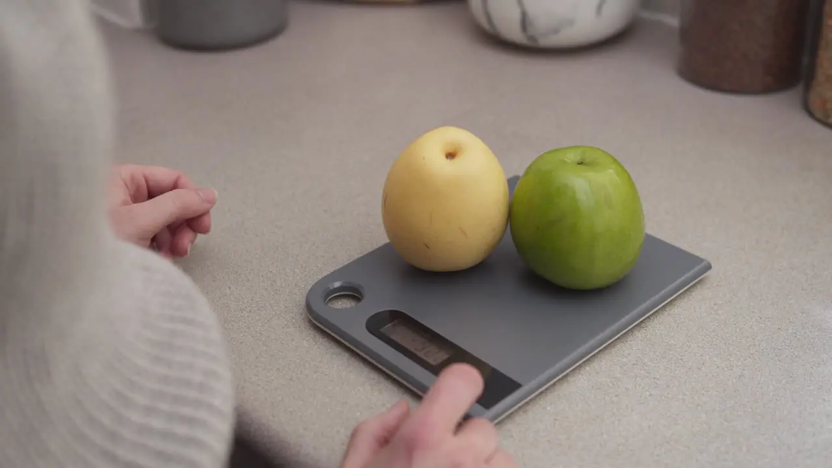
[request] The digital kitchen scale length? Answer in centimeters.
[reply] 23.0 cm or so.
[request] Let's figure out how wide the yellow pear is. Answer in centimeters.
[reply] Just about 7.3 cm.
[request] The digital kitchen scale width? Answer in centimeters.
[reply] Around 13.9 cm across.
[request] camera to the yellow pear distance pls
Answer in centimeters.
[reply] About 74.8 cm.
